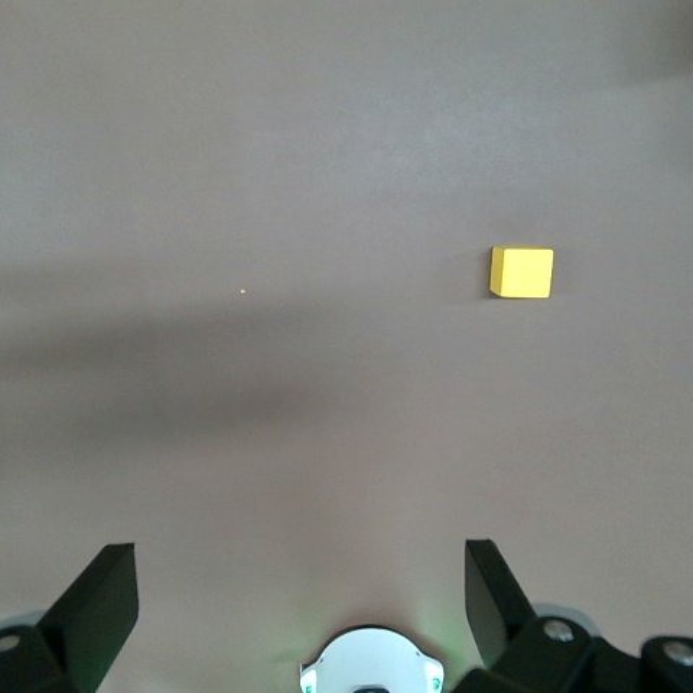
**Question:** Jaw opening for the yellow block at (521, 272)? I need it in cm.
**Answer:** 6.1 centimetres

